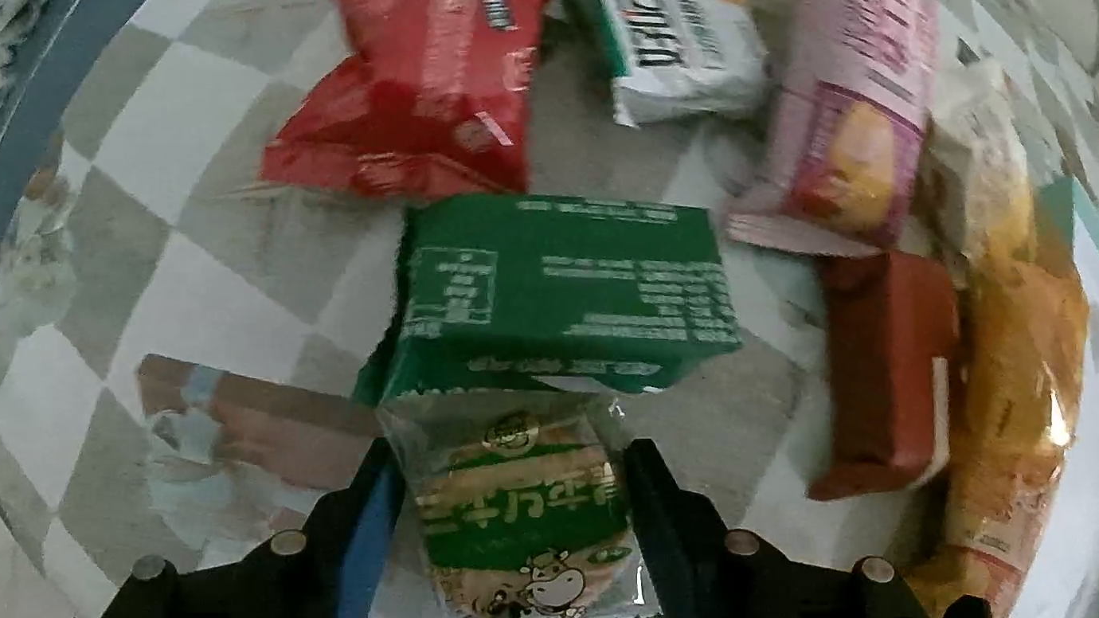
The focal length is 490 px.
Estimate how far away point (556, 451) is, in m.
0.100
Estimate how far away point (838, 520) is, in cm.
12.1
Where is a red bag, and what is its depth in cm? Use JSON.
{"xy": [424, 113], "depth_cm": 10.6}
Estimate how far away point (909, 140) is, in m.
0.094
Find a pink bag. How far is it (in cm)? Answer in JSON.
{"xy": [850, 120], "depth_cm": 9.5}
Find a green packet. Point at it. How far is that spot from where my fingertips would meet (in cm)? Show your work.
Where the fingertips would meet: at (508, 451), depth ≈ 13.1 cm
Green packet: at (535, 292), depth ≈ 9.6 cm
Ahead = object depth - fingertip depth = 9.6 - 13.1 = -3.5 cm
Right of the fingertips ≈ 0.5 cm
Down from the fingertips ≈ -4.1 cm
Straight-line distance = sqrt(ahead^2 + right^2 + down^2) = sqrt((-3.5)^2 + 0.5^2 + (-4.1)^2) = 5.4 cm
